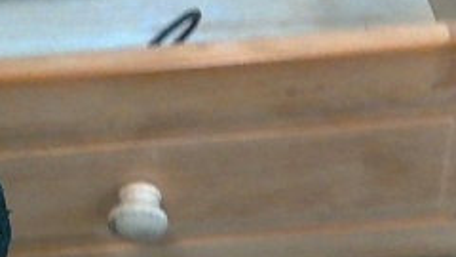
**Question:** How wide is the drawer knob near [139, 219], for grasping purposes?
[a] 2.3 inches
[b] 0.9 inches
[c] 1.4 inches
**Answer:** b

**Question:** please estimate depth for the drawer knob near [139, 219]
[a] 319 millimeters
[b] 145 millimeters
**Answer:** a

